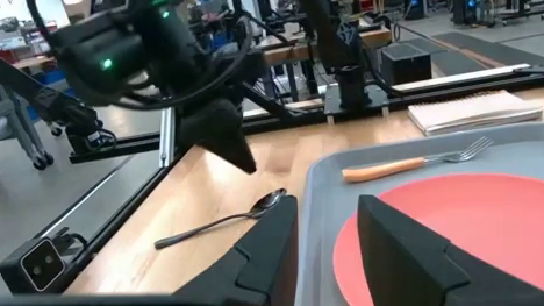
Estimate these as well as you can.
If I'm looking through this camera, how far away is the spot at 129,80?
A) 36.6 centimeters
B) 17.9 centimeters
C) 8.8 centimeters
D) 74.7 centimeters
A
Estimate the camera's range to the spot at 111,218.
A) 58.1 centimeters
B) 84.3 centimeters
A
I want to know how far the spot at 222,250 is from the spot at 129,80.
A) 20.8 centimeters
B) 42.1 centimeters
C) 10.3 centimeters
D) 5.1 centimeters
A
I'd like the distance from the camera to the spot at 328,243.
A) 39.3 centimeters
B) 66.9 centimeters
A
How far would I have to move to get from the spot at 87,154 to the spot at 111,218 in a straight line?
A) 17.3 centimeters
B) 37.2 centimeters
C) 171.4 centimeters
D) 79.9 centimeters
B
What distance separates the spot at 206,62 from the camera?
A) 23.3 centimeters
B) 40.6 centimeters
B
